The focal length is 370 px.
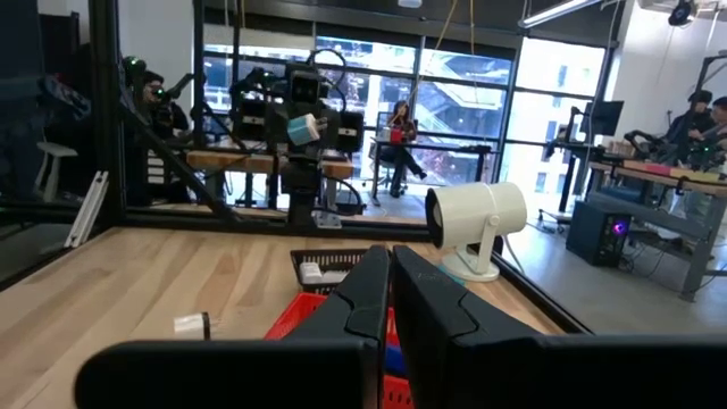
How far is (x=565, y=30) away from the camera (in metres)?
4.406

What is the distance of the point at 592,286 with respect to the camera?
259.5 cm

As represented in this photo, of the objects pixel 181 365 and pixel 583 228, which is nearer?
pixel 181 365

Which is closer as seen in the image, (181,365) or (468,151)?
(181,365)

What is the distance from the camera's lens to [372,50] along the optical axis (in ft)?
13.902

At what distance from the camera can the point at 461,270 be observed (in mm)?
638

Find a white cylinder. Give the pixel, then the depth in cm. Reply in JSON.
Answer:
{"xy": [476, 216], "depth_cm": 60.2}

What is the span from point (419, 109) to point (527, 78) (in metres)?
1.377

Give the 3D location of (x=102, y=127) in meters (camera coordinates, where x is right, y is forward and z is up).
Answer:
(-0.468, 0.664, 0.133)

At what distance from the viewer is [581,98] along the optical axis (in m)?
4.548

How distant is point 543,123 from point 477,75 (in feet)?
3.385

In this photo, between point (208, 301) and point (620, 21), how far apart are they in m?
5.594

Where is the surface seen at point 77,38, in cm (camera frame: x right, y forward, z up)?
(-229.3, 296.3, 131.8)

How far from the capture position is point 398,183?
4.034 metres

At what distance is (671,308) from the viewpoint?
2380mm

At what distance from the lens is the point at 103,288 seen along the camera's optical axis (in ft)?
1.598

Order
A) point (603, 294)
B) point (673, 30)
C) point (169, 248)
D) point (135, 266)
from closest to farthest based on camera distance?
1. point (135, 266)
2. point (169, 248)
3. point (603, 294)
4. point (673, 30)

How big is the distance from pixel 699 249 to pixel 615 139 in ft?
4.833
